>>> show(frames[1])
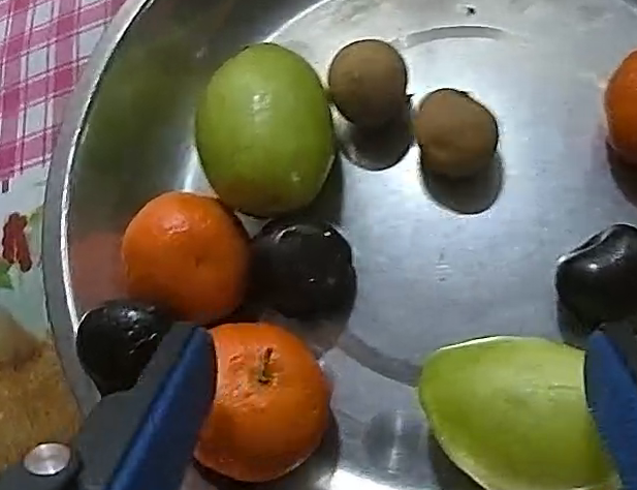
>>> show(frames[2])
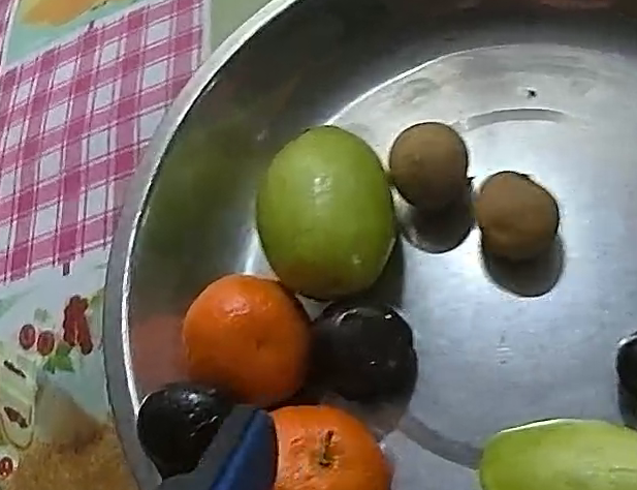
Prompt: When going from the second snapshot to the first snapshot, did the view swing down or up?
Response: down

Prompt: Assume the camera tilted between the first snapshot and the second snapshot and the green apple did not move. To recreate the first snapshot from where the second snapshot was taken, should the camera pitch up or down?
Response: down

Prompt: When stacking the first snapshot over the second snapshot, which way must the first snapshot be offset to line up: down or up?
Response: down

